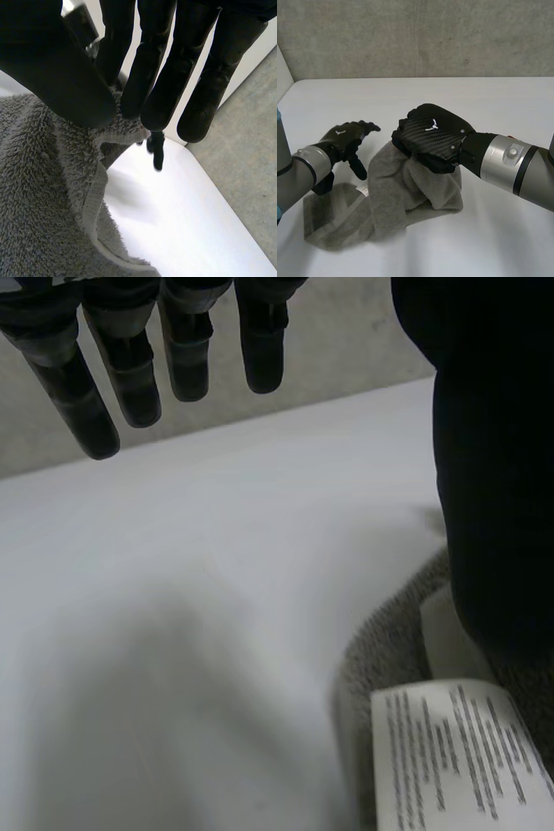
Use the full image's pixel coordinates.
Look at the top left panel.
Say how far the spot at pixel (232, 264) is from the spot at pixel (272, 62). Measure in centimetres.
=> 68.1 cm or so.
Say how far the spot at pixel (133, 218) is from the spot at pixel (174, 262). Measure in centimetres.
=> 9.1 cm or so.
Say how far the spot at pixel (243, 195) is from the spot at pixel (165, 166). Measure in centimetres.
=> 27.1 cm or so.
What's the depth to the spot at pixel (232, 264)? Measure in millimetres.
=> 472 mm, roughly.
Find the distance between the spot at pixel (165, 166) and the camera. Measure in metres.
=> Close to 0.666 m.
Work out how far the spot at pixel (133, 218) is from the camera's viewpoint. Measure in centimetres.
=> It's roughly 38.5 cm from the lens.
